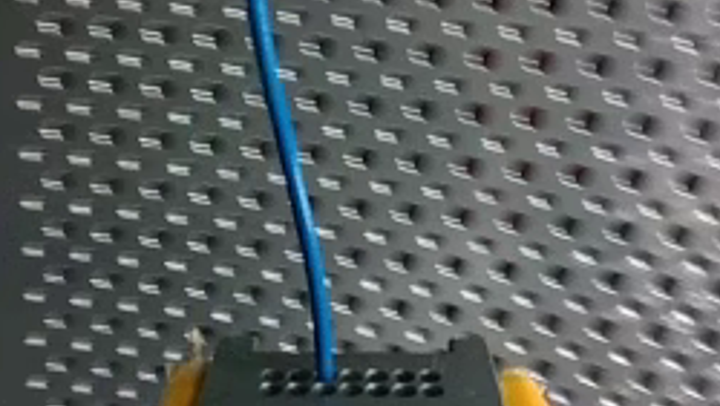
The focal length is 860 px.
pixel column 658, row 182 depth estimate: 32.4 centimeters
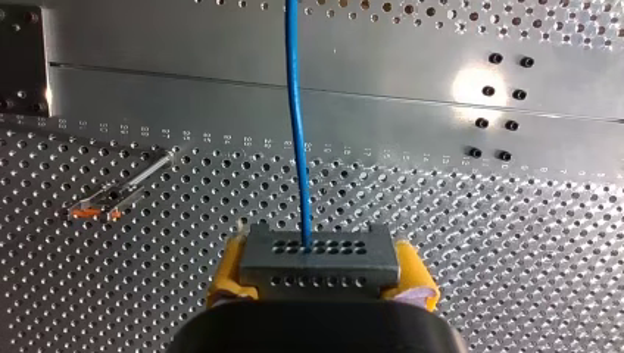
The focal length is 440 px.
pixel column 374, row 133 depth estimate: 43.7 centimeters
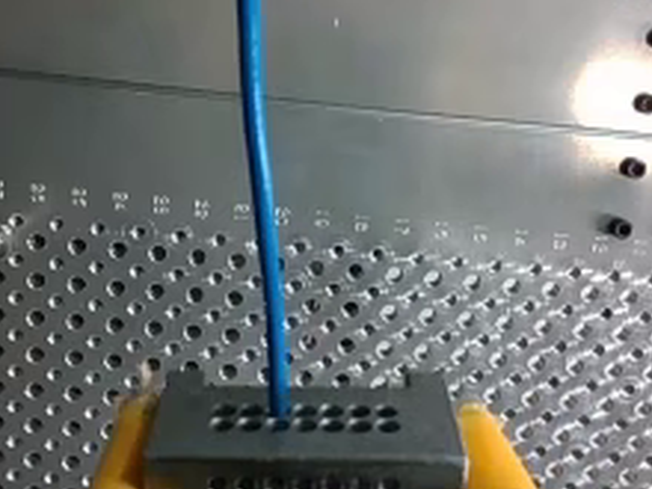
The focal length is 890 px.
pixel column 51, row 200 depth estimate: 43.6 centimeters
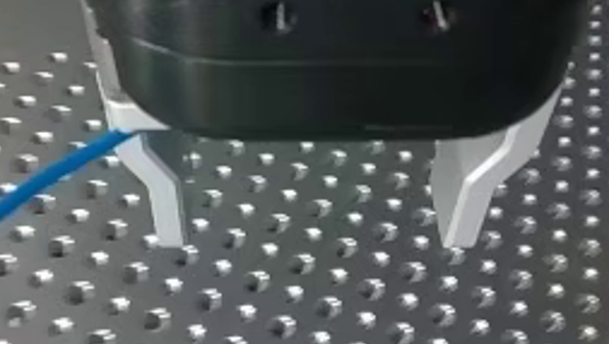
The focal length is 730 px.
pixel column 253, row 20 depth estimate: 7.8 centimeters
